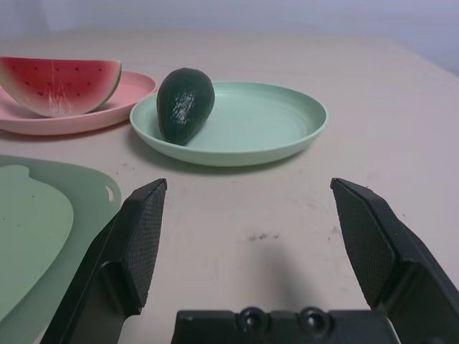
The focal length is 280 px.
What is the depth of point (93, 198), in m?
0.20
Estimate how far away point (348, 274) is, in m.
0.15
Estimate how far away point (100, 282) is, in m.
0.07
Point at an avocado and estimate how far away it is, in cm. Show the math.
Pixel: (184, 104)
Edges: (157, 93), (207, 118)
Apparent span = √((207 - 157)² + (118 - 93)²) = 56 px
True span ≈ 5.1 cm
Distance from the camera = focal length × true span / apparent span = 280 × 5.1 / 56 = 25.5 cm
